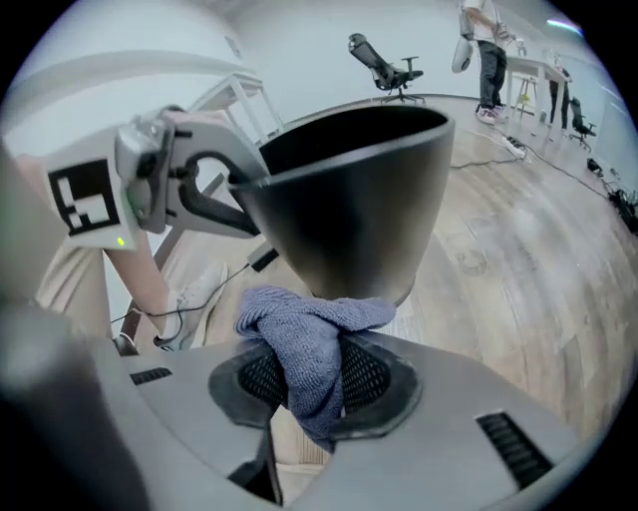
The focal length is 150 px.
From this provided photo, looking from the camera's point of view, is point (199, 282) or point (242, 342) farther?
point (199, 282)

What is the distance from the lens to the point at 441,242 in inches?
10.61

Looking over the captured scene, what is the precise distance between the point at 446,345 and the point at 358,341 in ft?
0.74

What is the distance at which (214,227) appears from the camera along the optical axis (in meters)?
0.14

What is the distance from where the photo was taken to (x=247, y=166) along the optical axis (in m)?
0.11

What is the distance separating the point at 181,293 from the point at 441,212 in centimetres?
68.4

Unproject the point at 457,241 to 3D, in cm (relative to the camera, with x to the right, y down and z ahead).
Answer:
(30.2, -2.8, 25.6)

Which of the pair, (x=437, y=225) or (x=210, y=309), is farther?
(x=210, y=309)

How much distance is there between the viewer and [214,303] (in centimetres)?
37.6

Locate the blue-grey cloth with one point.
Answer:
(309,349)

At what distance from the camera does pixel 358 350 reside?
74 millimetres

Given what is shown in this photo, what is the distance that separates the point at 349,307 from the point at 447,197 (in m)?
0.46

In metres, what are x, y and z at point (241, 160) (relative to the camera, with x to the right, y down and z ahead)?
(-0.062, -0.077, 0.105)

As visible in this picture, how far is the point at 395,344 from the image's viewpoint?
0.231 ft

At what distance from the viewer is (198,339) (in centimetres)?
29.9

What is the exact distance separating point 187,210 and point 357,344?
0.578ft

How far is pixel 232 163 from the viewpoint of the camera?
103mm

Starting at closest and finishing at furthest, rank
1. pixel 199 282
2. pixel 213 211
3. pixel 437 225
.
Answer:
pixel 213 211 → pixel 437 225 → pixel 199 282
